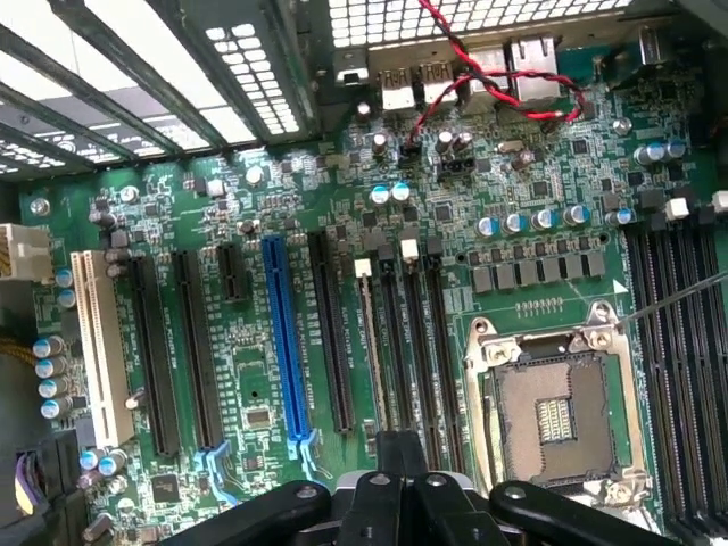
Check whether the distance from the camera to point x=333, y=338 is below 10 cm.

no

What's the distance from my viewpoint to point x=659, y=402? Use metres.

Depth: 0.200 m.

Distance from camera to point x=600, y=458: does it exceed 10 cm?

yes

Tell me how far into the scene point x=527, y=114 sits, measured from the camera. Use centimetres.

Roughly 19.5 cm.

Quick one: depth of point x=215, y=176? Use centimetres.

Depth: 20.6 cm.

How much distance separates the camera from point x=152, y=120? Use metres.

Somewhere near 0.164 m.

